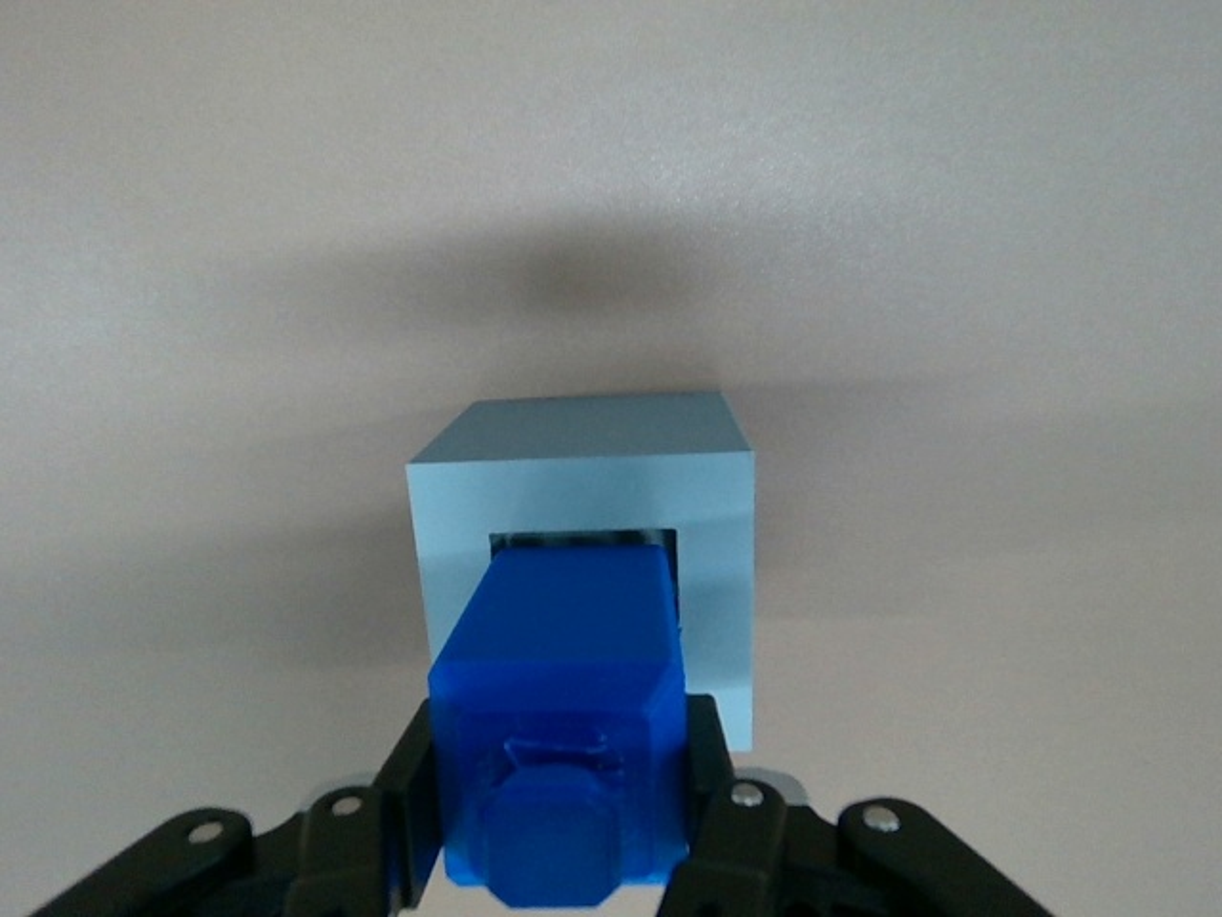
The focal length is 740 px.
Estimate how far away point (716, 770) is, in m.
0.115
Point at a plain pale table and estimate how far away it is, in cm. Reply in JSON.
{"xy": [953, 230], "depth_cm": 24.7}
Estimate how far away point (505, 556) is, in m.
0.188
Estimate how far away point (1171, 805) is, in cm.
30.4
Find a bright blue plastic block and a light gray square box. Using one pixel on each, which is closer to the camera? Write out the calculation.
Bright blue plastic block: pixel (560, 738), depth: about 13.1 cm
Light gray square box: pixel (583, 503), depth: about 19.4 cm
Compare the depths: 13.1 < 19.4
Closer to the camera: bright blue plastic block
